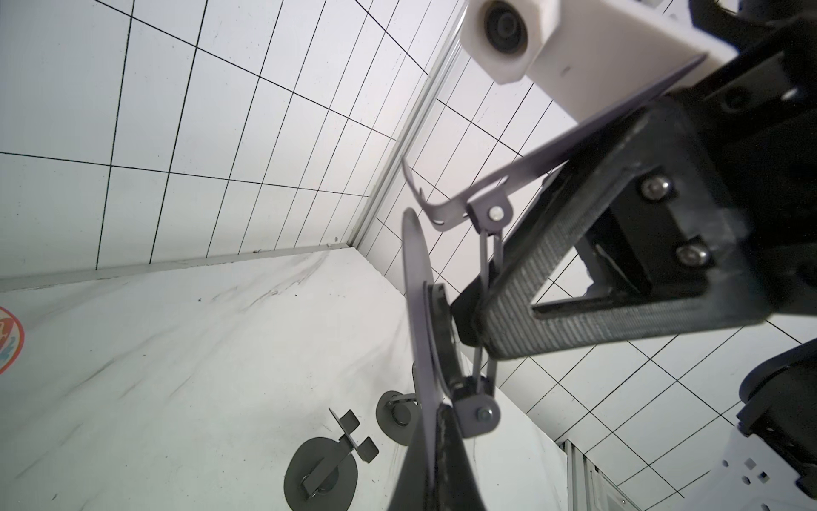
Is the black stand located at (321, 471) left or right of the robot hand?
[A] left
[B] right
[A] left
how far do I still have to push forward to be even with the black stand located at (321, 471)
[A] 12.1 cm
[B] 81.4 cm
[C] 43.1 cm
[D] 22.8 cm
[A] 12.1 cm
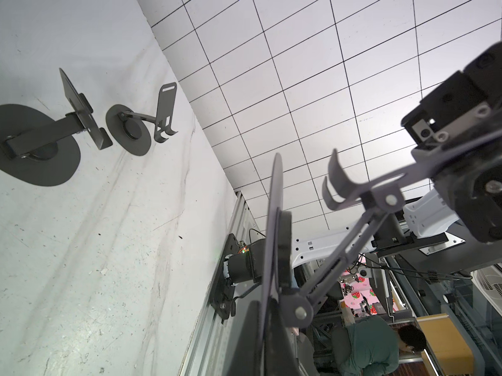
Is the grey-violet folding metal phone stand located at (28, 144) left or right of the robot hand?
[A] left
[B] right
[A] left
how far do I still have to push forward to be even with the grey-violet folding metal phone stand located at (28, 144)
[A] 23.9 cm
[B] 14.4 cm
[B] 14.4 cm
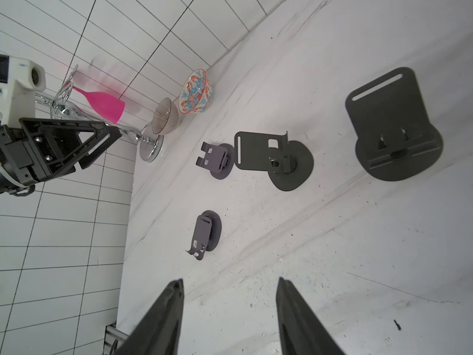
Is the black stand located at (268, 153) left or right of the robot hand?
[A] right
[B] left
[A] right
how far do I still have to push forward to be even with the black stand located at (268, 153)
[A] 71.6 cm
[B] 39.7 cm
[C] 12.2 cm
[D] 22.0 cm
[D] 22.0 cm
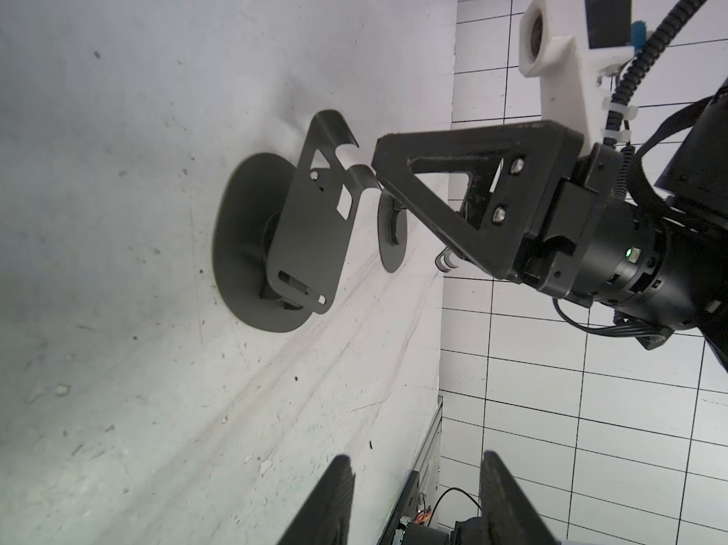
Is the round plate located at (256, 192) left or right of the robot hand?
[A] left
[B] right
[A] left
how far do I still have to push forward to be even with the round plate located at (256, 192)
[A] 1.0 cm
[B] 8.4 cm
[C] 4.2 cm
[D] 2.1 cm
[B] 8.4 cm
